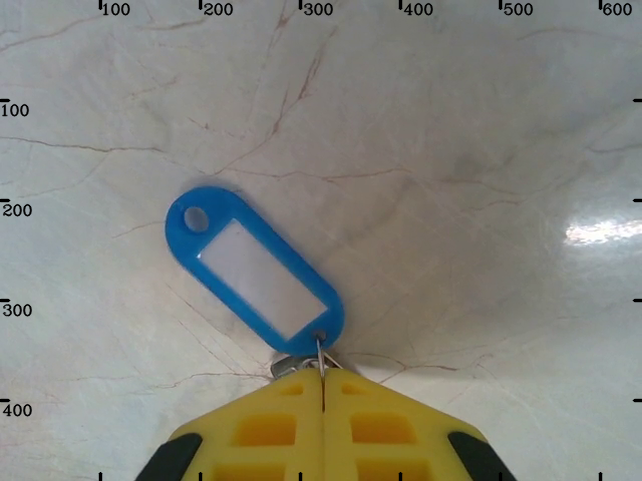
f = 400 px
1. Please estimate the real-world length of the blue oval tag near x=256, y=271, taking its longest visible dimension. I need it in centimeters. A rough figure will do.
5
